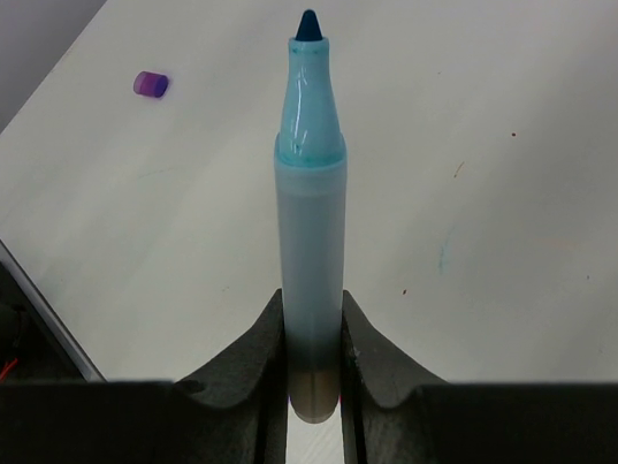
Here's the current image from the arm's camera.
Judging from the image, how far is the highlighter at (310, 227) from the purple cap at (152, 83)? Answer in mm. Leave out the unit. 443
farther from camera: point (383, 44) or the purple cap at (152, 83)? purple cap at (152, 83)
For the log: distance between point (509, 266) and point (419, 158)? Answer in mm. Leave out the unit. 104
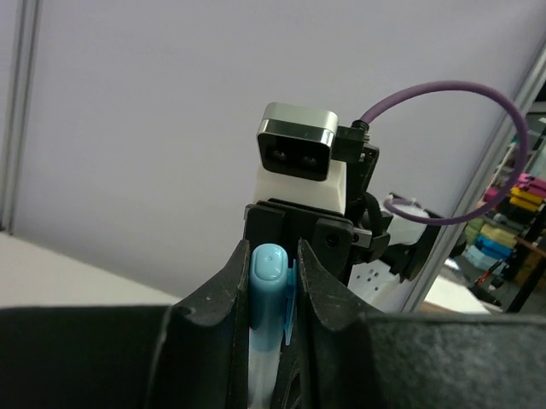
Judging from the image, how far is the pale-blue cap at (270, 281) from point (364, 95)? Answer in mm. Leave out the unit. 656
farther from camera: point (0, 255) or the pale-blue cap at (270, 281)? point (0, 255)
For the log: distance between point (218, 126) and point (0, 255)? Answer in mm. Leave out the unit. 541
